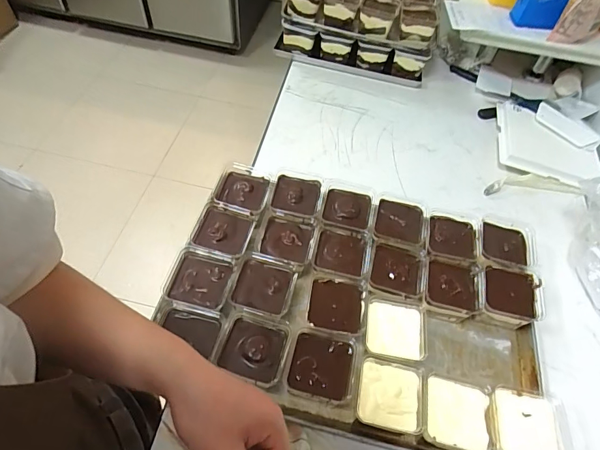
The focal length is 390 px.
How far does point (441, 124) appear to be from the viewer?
0.97 meters

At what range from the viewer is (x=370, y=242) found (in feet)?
2.20

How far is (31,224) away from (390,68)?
95.9 centimetres

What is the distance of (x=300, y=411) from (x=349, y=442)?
0.08 m

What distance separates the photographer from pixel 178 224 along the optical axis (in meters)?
1.80

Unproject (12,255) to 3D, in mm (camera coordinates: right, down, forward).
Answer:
(-216, 23, 293)

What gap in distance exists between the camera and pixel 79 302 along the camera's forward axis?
33.0 centimetres

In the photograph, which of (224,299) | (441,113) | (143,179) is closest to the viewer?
(224,299)

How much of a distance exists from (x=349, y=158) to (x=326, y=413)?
531mm

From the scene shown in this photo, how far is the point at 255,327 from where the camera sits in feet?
1.86

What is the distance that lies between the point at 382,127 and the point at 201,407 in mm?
795

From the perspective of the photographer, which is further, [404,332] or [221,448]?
[404,332]

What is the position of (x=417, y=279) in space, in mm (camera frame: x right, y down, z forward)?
(195, 91, 649)

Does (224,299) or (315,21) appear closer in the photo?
(224,299)

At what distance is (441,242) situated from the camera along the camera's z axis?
689mm

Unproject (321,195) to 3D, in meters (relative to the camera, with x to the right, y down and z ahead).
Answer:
(0.039, -0.055, 0.715)

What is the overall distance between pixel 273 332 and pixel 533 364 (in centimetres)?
42.3

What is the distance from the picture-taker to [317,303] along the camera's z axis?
0.60 m

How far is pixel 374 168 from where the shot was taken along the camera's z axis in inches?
33.80

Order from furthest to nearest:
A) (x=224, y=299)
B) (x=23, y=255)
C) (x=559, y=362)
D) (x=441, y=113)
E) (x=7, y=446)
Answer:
(x=441, y=113), (x=559, y=362), (x=224, y=299), (x=23, y=255), (x=7, y=446)

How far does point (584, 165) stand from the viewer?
869 millimetres

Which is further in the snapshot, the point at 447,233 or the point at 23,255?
the point at 447,233

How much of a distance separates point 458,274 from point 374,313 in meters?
0.17
